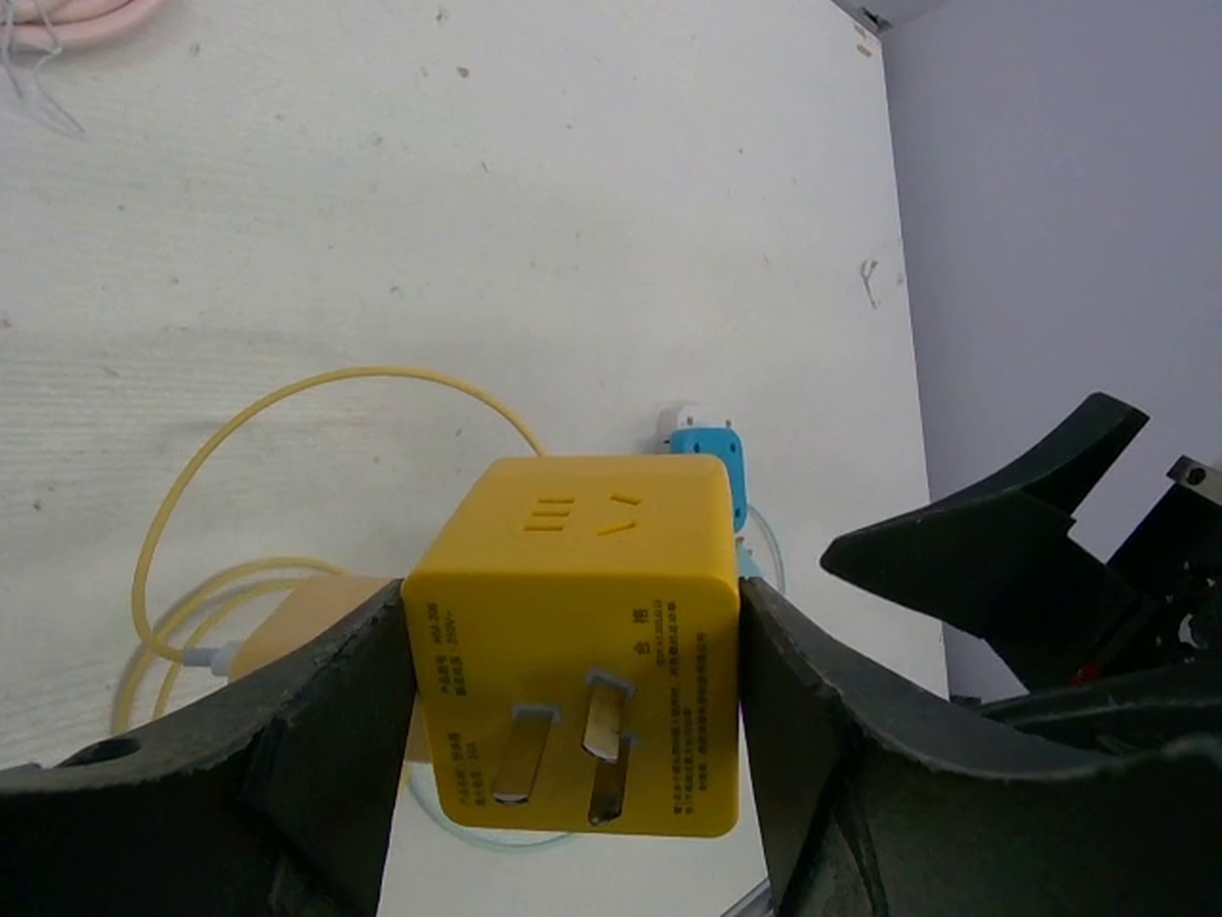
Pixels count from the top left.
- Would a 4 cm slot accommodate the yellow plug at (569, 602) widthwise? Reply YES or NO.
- NO
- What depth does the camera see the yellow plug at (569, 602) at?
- 126 mm
